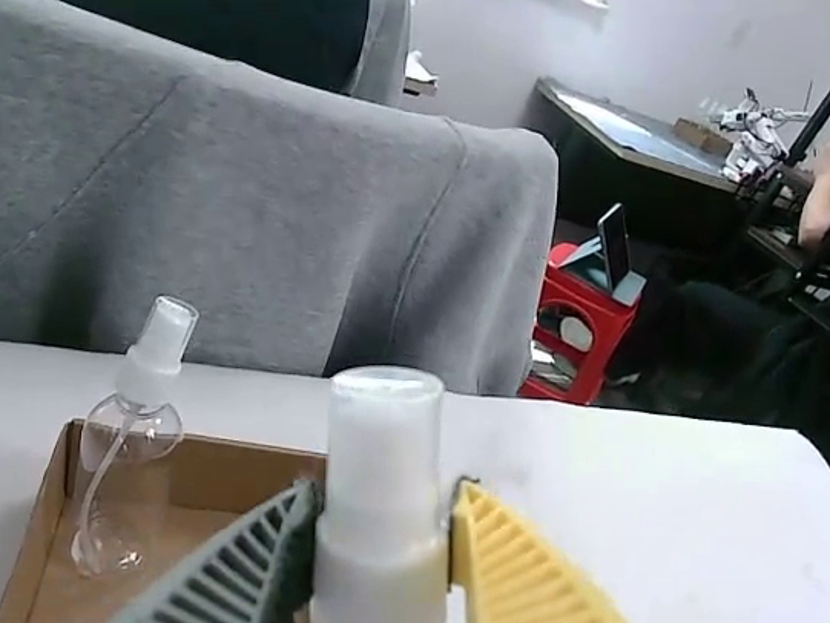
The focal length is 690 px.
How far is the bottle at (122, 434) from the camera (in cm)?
31.1
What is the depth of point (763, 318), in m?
1.426
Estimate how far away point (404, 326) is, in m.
0.605
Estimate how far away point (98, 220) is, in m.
0.483
